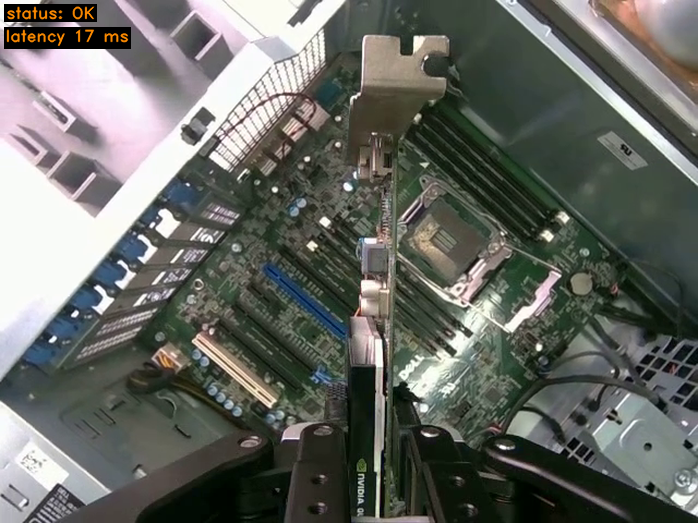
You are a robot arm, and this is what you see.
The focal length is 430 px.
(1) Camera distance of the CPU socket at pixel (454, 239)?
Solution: ~0.365 m
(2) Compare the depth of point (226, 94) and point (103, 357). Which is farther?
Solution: Point (103, 357)
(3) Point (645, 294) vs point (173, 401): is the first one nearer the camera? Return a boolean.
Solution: False
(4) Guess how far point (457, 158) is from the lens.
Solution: ~0.362 m
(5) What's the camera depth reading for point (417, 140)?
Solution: ~0.361 m
